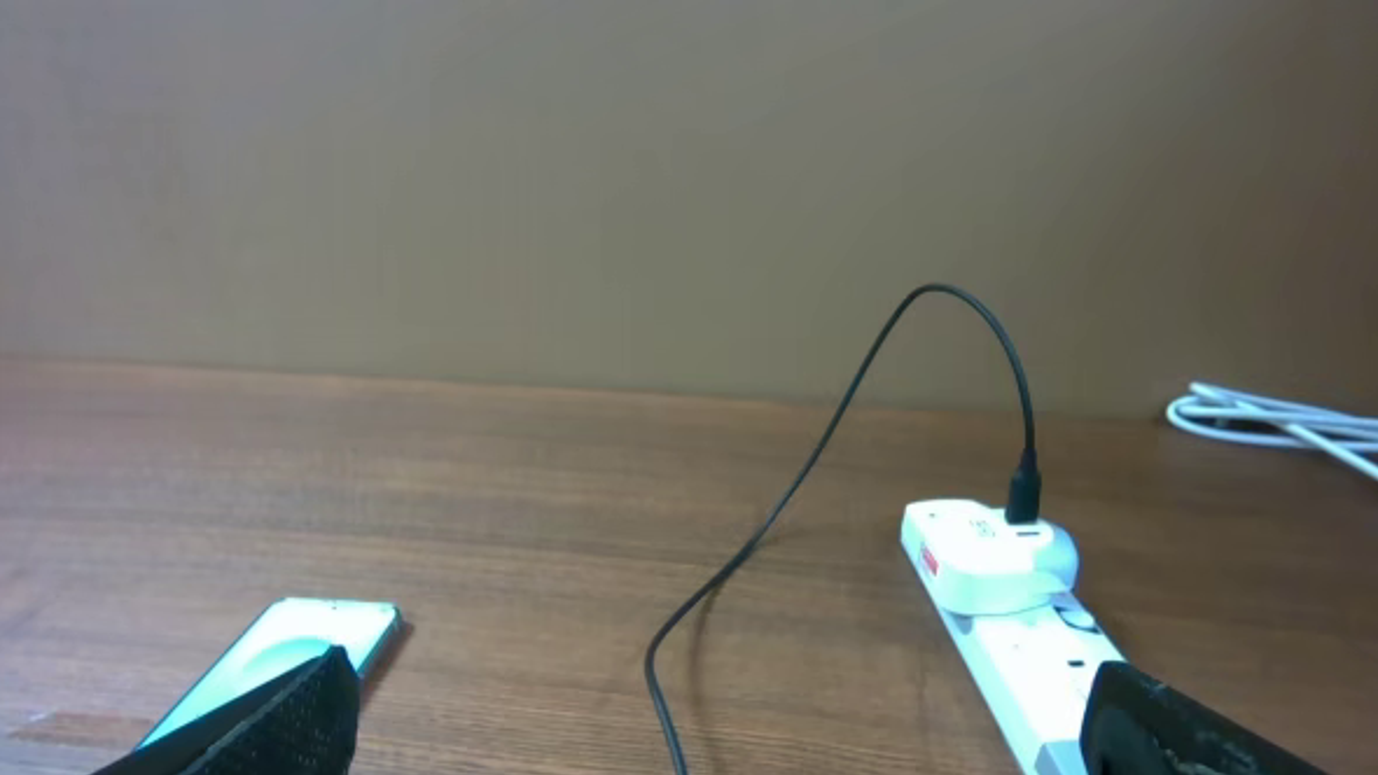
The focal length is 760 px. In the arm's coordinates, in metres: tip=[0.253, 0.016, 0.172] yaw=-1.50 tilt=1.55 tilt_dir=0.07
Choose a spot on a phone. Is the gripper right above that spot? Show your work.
Phone: at (300, 626)
Spot straight below the gripper: below the image
Gap right in the image ≈ -0.199 m
Gap up in the image ≈ 0.213 m
Image right, in the arm's axes = (cos(yaw), sin(yaw)) = (cos(-1.50), sin(-1.50)) = (0.071, -0.997)
Image up, in the arm's axes = (-sin(yaw), cos(yaw)) = (0.997, 0.071)
Move = gap right * image right + gap up * image up = -0.199 * (0.071, -0.997) + 0.213 * (0.997, 0.071) = (0.198, 0.214) m
New position = tip + move = (0.253, 0.016) + (0.198, 0.214) = (0.451, 0.230) m
Distance to move = sqrt(0.198^2 + 0.214^2) = 0.292 m
Lined up (within 0.02 m)? 0.292 >= 0.02, so no
